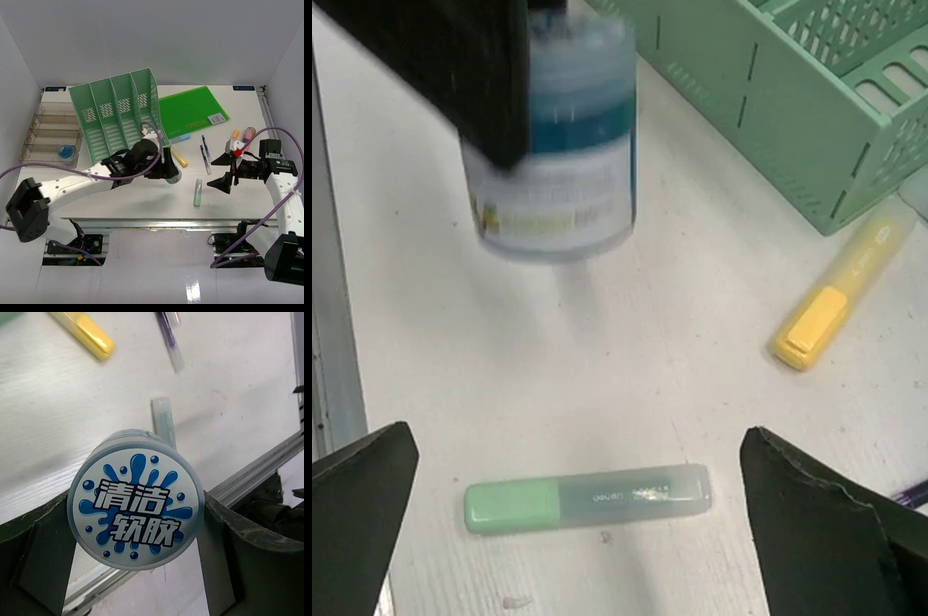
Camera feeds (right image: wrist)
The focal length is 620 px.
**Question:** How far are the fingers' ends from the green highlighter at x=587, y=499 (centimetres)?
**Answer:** 15.0 cm

